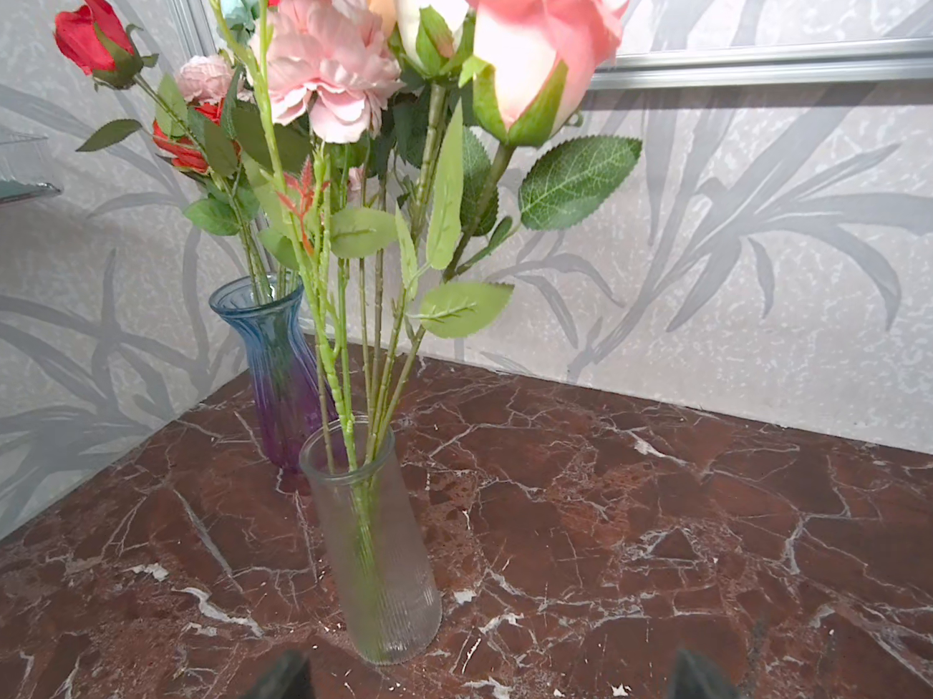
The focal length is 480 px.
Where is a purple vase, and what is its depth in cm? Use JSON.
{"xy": [266, 325], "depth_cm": 51.9}
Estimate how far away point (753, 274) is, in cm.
59.3
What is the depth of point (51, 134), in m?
0.62
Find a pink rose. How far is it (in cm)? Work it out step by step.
Location: (332, 65)
Edges: (267, 64), (389, 51)
Apparent span = √((389 - 267)² + (64 - 51)²) = 123 px
Real span ≈ 6.0 cm
Depth = focal length × real span / apparent span = 480 × 6.0 / 123 = 23.4 cm
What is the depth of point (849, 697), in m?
0.38
